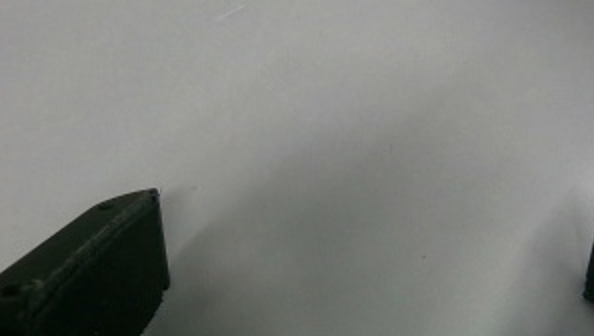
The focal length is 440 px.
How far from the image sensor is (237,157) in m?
0.130

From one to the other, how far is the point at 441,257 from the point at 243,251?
0.173ft

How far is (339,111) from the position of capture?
13.3 cm

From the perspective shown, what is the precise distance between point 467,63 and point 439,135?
0.096ft

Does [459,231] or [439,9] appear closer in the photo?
[459,231]

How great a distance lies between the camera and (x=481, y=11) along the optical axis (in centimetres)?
14.4

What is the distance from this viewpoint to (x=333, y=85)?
138 millimetres

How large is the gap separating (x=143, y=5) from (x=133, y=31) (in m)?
0.012

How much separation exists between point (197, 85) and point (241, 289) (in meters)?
0.067

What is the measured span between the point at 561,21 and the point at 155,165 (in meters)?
0.139

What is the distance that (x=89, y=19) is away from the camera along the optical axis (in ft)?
0.516

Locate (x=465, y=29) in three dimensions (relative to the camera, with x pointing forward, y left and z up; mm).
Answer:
(143, -57, 47)

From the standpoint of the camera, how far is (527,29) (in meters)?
0.141

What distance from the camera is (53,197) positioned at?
0.418 ft

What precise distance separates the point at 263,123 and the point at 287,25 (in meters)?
0.039

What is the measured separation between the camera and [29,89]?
5.76 inches

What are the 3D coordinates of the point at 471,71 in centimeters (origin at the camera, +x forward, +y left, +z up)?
(13.6, -5.6, 3.1)

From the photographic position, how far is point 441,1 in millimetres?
149

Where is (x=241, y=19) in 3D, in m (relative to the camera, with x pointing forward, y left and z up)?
(0.152, 0.019, 0.051)

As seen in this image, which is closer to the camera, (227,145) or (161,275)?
(161,275)

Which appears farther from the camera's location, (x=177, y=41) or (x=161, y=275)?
(x=177, y=41)
